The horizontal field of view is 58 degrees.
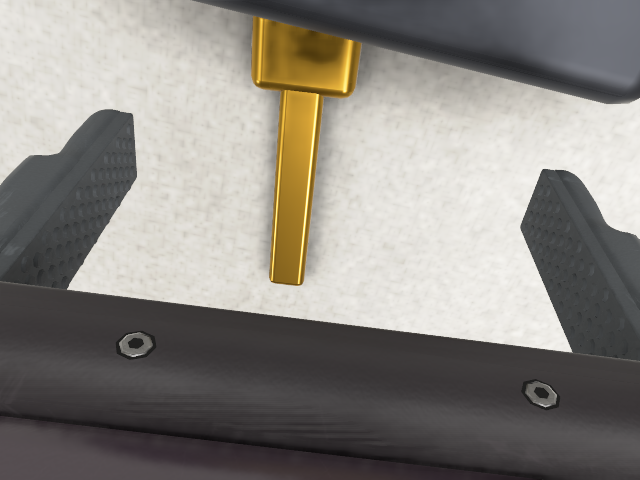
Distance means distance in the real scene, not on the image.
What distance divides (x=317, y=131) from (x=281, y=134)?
14 millimetres

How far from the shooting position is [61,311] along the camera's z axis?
74mm

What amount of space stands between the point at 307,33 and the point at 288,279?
0.354 ft

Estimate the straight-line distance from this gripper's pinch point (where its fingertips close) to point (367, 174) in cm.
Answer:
7.5

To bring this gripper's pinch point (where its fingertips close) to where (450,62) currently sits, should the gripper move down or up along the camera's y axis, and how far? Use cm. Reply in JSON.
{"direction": "up", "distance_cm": 3.0}

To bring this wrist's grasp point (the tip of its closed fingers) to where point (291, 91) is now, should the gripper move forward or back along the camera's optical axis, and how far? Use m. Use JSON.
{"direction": "forward", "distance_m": 0.045}

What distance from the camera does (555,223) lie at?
0.144m

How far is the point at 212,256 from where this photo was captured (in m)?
0.265

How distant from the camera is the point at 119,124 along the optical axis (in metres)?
0.148

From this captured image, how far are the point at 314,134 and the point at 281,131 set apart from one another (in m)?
0.012

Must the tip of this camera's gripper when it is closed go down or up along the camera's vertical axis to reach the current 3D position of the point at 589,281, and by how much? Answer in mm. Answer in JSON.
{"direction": "down", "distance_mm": 28}

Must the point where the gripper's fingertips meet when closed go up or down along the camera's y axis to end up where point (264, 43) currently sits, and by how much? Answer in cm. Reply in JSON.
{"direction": "up", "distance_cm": 4.8}

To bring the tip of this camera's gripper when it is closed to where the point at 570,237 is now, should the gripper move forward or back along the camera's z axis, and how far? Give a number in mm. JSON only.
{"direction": "back", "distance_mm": 26}

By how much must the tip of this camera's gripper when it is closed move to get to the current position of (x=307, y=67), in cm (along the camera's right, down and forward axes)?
(-0.9, -4.1, 3.8)

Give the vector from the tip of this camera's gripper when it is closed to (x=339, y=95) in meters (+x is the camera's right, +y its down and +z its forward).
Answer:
(0.003, -0.032, 0.044)

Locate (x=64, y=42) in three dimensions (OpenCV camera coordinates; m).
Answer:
(-0.093, -0.072, 0.211)

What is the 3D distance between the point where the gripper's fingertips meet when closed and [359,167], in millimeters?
73

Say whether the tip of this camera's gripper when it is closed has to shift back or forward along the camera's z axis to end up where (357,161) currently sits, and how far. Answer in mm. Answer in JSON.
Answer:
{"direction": "forward", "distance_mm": 70}

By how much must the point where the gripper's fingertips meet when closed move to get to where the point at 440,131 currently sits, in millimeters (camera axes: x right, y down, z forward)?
(42, -23, 60)

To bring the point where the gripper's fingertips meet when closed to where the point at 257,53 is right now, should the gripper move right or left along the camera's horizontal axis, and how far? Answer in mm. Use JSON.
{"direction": "left", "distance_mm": 26}
